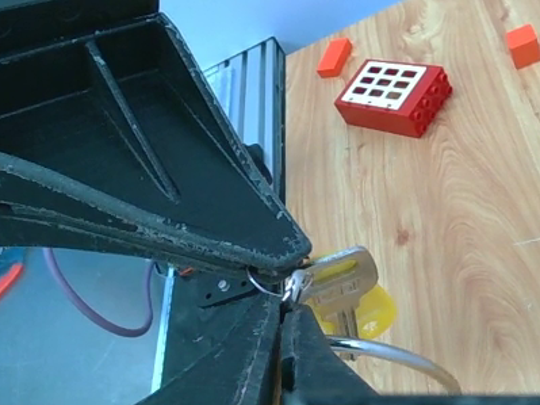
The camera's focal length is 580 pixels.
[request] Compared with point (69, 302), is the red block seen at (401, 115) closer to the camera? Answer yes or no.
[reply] yes
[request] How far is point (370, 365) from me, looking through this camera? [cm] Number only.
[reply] 43.3
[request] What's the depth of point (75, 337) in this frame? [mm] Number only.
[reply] 643
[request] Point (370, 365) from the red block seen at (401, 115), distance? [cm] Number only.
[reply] 23.4
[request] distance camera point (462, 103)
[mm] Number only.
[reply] 548
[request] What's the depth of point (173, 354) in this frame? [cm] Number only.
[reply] 54.6
